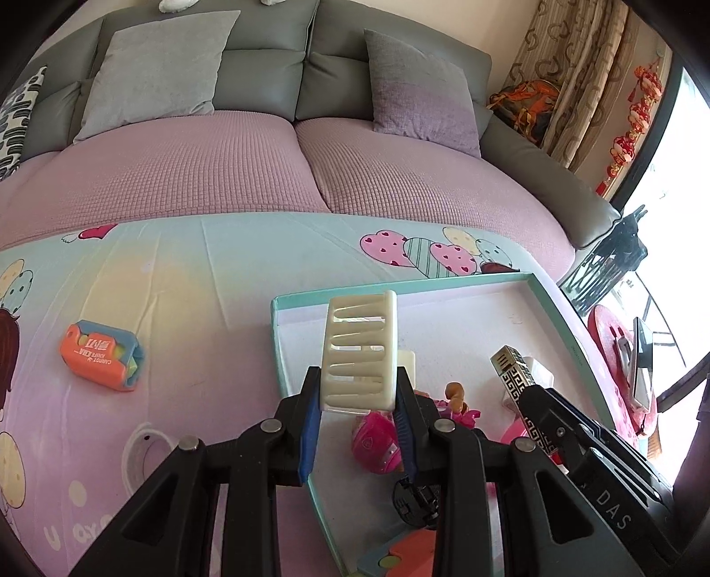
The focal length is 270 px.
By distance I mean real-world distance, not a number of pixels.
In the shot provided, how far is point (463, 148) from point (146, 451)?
95.0 centimetres

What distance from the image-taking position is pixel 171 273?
187 millimetres

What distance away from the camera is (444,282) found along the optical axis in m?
0.223

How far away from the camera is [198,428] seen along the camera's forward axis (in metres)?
0.131

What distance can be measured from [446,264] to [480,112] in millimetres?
993

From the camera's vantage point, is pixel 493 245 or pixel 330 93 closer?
pixel 493 245

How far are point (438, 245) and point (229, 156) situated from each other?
337mm

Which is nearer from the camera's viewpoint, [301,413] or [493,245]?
[301,413]

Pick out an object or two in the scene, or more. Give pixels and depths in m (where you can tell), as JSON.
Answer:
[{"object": "orange knife case", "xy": [102, 362]}, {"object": "teal-rimmed tray", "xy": [550, 306], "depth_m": 0.253}, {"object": "white watch band", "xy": [140, 456]}, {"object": "cream slotted clip", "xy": [360, 353], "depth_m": 0.105}]

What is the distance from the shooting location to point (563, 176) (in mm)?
659

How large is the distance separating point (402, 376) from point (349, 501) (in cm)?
8.9

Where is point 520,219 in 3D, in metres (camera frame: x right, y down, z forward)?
(0.378, -0.197, 0.513)

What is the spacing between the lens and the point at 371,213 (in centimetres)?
38.1

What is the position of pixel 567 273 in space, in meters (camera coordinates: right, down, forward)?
(0.736, -0.111, 0.724)

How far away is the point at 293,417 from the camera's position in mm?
83

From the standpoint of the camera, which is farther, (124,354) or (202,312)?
(202,312)

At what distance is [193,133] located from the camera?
0.372 meters

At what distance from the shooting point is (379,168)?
1.402 ft
